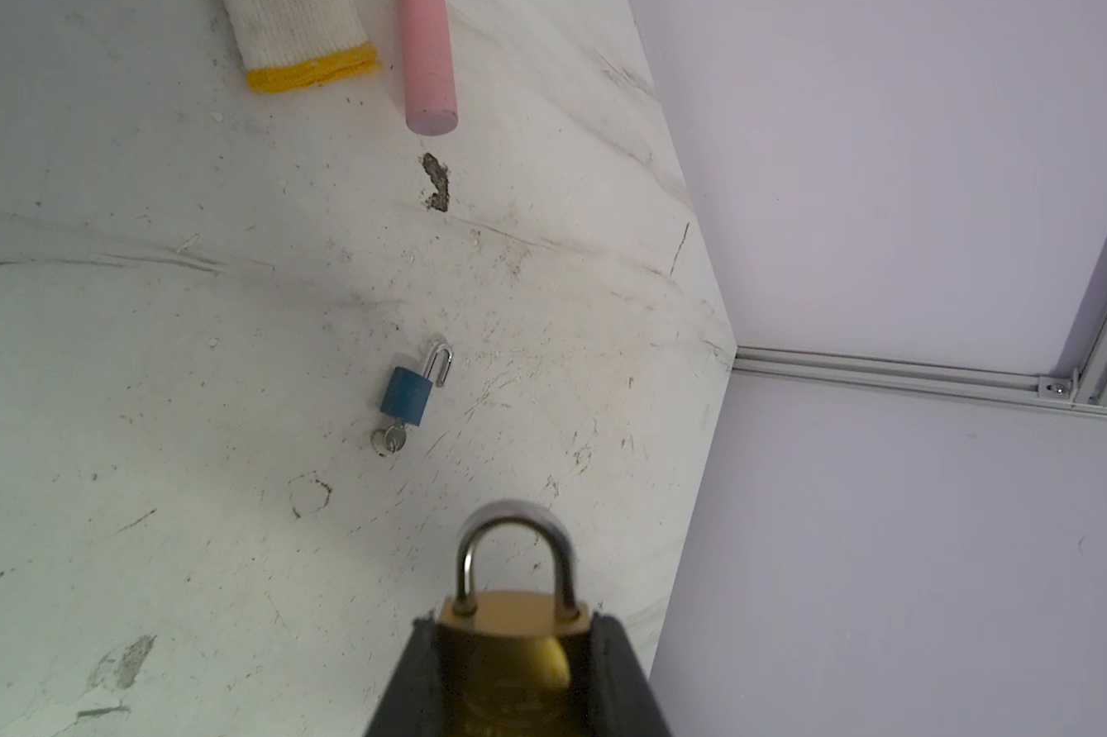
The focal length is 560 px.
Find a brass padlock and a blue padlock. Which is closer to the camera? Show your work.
Brass padlock: pixel (514, 635), depth: about 8.5 cm
Blue padlock: pixel (410, 387), depth: about 30.1 cm
Compare the depths: 8.5 < 30.1
Closer: brass padlock
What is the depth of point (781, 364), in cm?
83.4
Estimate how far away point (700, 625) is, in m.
0.723
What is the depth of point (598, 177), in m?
0.462
